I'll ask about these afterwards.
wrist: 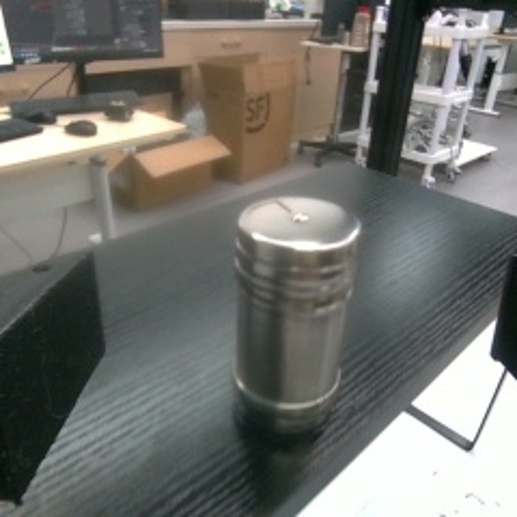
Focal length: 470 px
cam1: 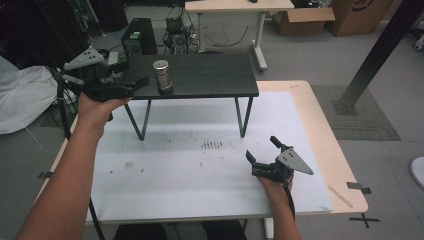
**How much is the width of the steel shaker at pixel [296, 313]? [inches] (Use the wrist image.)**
I'd put it at 1.4 inches.

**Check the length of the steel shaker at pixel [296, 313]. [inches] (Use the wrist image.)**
Best guess, 3.4 inches.

